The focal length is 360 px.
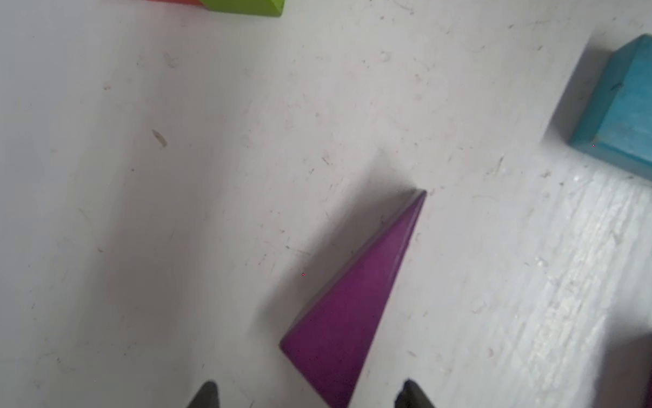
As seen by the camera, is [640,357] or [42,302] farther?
[42,302]

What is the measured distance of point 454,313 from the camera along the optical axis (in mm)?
125

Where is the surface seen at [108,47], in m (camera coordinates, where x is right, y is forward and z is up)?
(-0.090, 0.144, 0.061)

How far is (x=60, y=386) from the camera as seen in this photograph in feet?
0.510

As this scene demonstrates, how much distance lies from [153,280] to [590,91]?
165 mm

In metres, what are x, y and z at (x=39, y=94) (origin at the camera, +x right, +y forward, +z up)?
(-0.126, 0.151, 0.045)

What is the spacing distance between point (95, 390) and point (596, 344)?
0.187 metres

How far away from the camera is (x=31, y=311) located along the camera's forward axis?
15.7cm

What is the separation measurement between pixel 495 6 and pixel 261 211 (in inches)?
4.00

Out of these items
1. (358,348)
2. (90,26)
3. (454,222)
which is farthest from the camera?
(90,26)

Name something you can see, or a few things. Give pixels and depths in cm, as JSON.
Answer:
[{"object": "purple wedge", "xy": [352, 304], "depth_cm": 10.2}]

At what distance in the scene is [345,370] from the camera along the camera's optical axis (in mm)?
104

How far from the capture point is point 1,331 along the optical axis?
16.0 centimetres

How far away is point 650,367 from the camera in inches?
4.56

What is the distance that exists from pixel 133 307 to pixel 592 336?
0.535 ft

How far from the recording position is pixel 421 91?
12.3 centimetres

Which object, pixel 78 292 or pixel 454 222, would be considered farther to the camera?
pixel 78 292

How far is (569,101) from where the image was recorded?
0.116 metres
